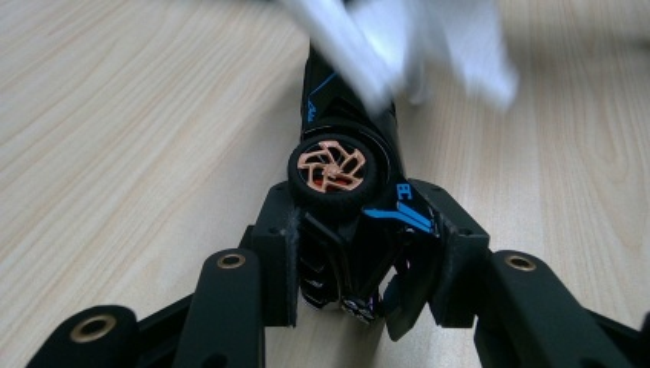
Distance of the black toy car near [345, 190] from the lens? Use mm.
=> It's roughly 83 mm from the lens.
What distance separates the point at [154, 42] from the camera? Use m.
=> Estimated at 0.222 m.
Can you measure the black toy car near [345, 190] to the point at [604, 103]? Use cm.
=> About 20.0 cm apart.
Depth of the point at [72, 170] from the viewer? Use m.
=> I'd estimate 0.161 m.
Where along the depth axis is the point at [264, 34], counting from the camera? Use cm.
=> That's 22.9 cm.
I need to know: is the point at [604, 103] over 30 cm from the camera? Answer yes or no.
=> no
